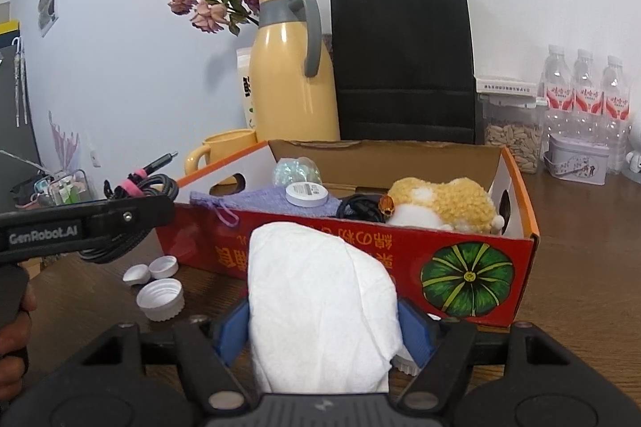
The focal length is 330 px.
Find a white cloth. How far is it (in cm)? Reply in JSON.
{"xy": [325, 332], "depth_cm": 11.1}
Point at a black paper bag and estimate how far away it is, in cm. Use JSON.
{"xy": [402, 43], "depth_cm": 49.4}
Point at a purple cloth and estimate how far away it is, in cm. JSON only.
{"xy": [271, 200], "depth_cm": 31.0}
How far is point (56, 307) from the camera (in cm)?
25.5
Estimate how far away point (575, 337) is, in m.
0.171
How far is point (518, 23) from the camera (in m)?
0.461
